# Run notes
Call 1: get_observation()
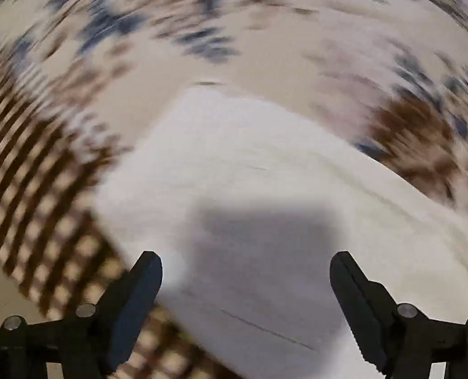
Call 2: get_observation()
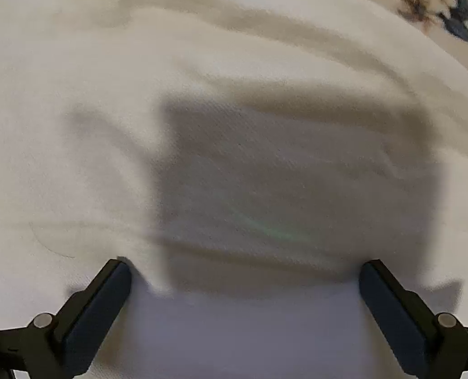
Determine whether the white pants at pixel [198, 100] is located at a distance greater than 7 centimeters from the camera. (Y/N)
Y
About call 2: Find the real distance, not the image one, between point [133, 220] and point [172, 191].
That's roughly 2.0 centimeters.
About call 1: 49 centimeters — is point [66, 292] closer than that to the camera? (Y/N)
Y
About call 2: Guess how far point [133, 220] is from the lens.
The camera is 9.8 centimeters from point [133, 220].
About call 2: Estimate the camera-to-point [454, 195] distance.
I'd estimate 9.5 centimeters.
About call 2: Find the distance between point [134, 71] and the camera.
Maybe 9.6 centimeters.
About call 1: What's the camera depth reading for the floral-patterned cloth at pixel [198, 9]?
Looks like 32.2 centimeters.
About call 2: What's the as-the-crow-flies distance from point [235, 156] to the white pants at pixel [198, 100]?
My estimate is 2.5 centimeters.
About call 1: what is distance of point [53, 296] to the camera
It's 21.0 centimeters away.
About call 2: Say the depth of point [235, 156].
It's 9.5 centimeters away.
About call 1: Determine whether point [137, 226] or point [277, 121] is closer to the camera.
Point [137, 226], I think.
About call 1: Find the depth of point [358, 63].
Approximately 32.9 centimeters.
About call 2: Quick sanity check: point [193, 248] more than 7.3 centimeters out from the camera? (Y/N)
Y
